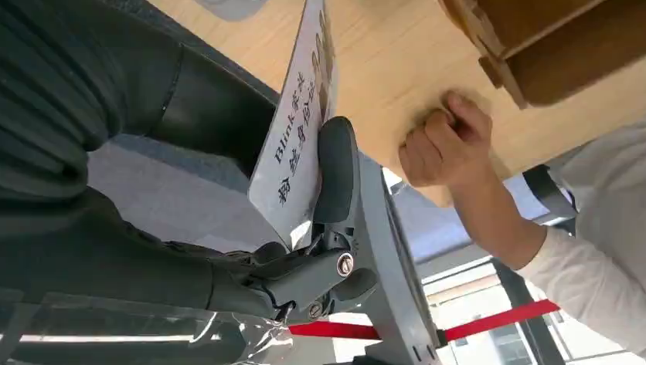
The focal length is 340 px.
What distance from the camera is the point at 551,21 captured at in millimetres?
148

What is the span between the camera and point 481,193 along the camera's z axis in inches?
16.69

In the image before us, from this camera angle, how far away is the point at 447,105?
14.84 inches

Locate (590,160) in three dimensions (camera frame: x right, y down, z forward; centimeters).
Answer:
(61.8, -5.0, 76.7)

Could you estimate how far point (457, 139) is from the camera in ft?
1.213

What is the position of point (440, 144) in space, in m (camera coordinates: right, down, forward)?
(0.131, -0.042, 0.372)

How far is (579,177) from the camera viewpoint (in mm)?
791

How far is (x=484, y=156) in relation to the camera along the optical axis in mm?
380

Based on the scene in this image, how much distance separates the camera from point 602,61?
0.510 ft

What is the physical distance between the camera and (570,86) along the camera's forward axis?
0.160 metres

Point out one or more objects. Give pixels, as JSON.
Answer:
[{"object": "white printed card", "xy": [297, 144]}]
